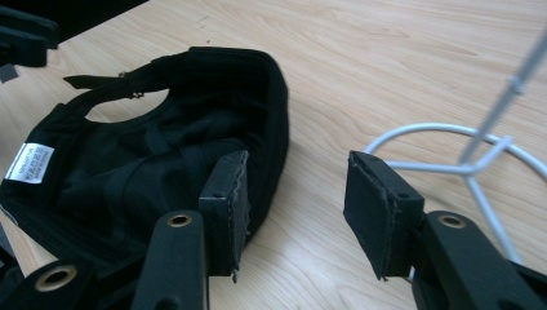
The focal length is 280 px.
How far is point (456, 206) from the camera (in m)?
0.186
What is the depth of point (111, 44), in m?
0.396
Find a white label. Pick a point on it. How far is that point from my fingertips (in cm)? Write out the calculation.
Where the fingertips would meet: pixel (295, 171), depth: about 11.2 cm
White label: pixel (29, 160), depth: about 21.2 cm
Ahead = object depth - fingertip depth = 21.2 - 11.2 = 10.0 cm
Right of the fingertips: about -19.5 cm
Down from the fingertips: about -0.2 cm
Distance = sqrt(ahead^2 + right^2 + down^2) = sqrt(10.0^2 + (-19.5)^2 + (-0.2)^2) = 21.9 cm
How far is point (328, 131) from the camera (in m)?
0.242
